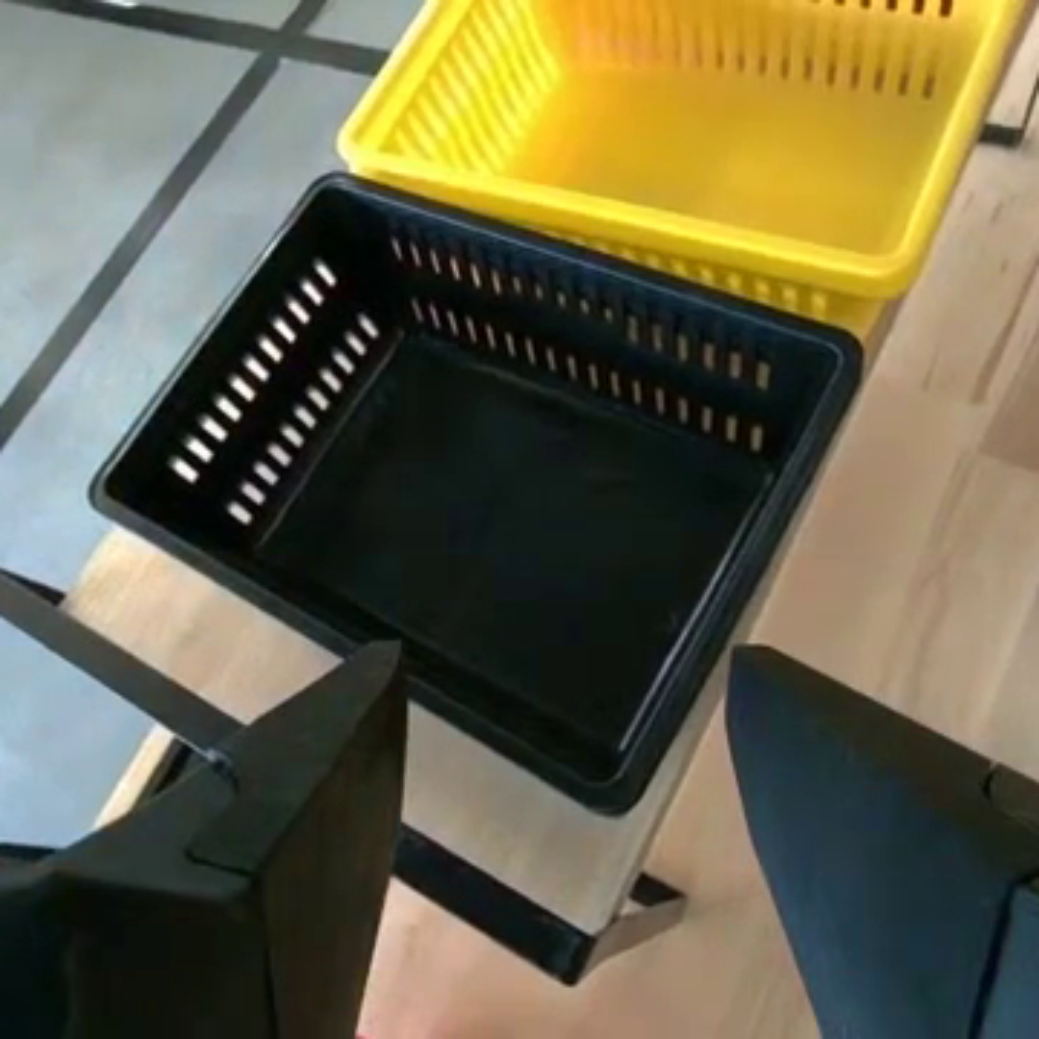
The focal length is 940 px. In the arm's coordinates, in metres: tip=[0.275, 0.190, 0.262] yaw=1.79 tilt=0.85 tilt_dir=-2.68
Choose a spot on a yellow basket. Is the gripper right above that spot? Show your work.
Yellow basket: at (728, 139)
Where the gripper would land: (662, 801)
Gap right in the picture ~ 0.032 m
Gap up in the picture ~ 0.214 m
Picture right, in the arm's axes = (cos(yaw), sin(yaw)) = (cos(1.79), sin(1.79)) = (-0.217, 0.976)
Picture up, in the arm's axes = (-sin(yaw), cos(yaw)) = (-0.976, -0.217)
Move = gap right * picture right + gap up * picture up = 0.032 * (-0.217, 0.976) + 0.214 * (-0.976, -0.217) = (-0.216, -0.015) m
Goal = tip + move = (0.275, 0.190) + (-0.216, -0.015) = (0.059, 0.175) m
Length of the move = sqrt((-0.216)**2 + (-0.015)**2) = 0.217 m
Lined up (within 0.02 m)? 0.217 >= 0.02, so no
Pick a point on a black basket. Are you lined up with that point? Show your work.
Black basket: at (471, 448)
Where the gripper would land: (662, 801)
Gap right in the picture ~ -0.050 m
Gap up in the picture ~ 0.107 m
Picture right, in the arm's axes = (cos(yaw), sin(yaw)) = (cos(1.79), sin(1.79)) = (-0.217, 0.976)
Picture up, in the arm's axes = (-sin(yaw), cos(yaw)) = (-0.976, -0.217)
Move = gap right * picture right + gap up * picture up = -0.050 * (-0.217, 0.976) + 0.107 * (-0.976, -0.217) = (-0.094, -0.072) m
Goal = tip + move = (0.275, 0.190) + (-0.094, -0.072) = (0.181, 0.118) m
Length of the move = sqrt((-0.094)**2 + (-0.072)**2) = 0.118 m
Lined up (within 0.02 m)? 0.118 >= 0.02, so no
